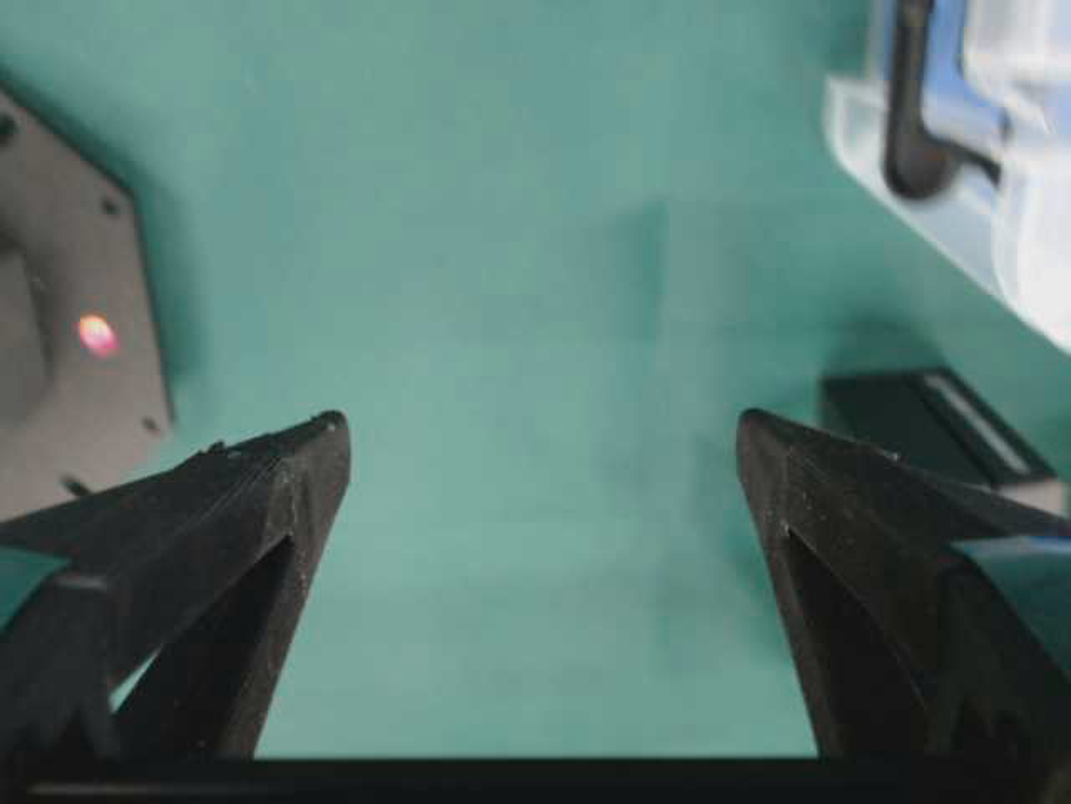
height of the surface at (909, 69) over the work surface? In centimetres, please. 9.4 cm
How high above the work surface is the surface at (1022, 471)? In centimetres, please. 8.0 cm
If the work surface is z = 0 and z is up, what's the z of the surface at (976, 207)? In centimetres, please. 11.7 cm
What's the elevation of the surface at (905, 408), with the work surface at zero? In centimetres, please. 3.1 cm
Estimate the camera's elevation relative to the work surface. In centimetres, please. 36.4 cm
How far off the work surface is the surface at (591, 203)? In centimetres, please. 0.0 cm
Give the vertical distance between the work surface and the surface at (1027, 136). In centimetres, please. 14.6 cm
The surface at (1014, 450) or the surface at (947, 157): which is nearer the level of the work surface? the surface at (1014, 450)
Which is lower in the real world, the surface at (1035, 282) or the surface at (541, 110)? the surface at (541, 110)
